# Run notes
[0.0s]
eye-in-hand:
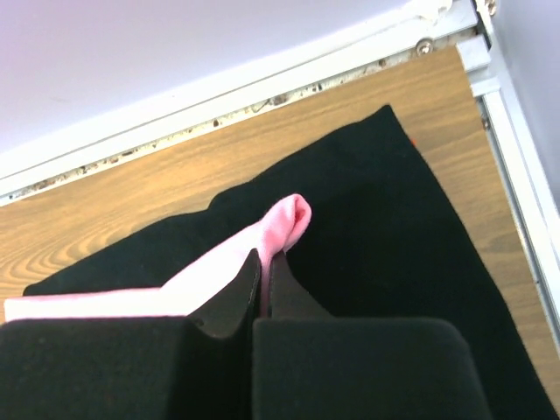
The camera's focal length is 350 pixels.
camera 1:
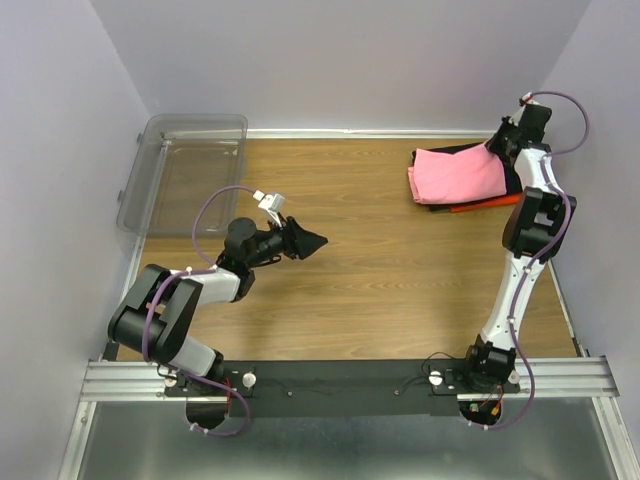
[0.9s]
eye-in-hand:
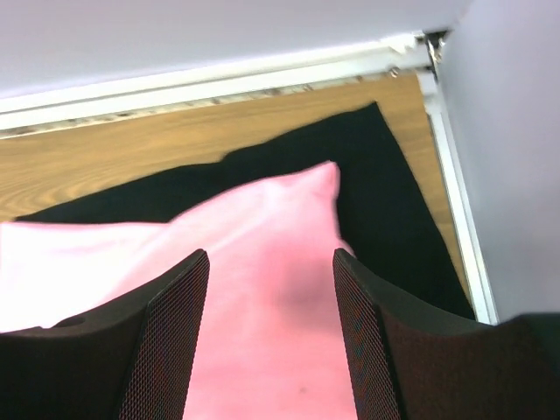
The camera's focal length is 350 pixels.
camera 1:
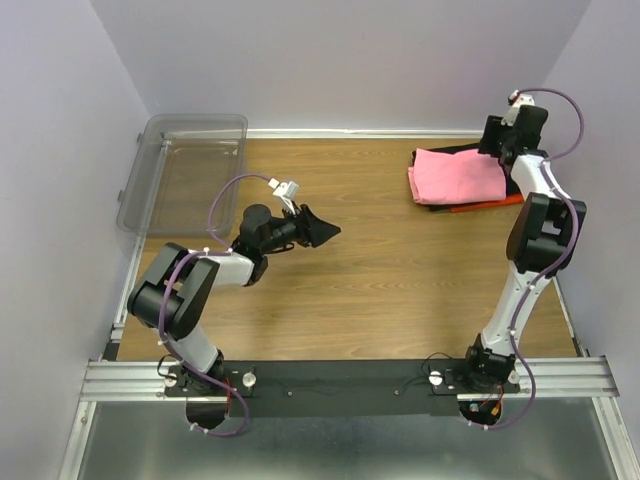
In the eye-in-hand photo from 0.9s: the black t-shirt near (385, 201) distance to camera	234 mm
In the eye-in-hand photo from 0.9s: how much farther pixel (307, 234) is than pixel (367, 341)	115 mm
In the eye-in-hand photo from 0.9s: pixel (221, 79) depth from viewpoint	323 mm
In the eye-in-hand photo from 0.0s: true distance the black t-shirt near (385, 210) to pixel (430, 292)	45 mm
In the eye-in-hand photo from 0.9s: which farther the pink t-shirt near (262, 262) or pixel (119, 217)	Pixel (119, 217)
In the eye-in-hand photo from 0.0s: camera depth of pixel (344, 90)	233 mm
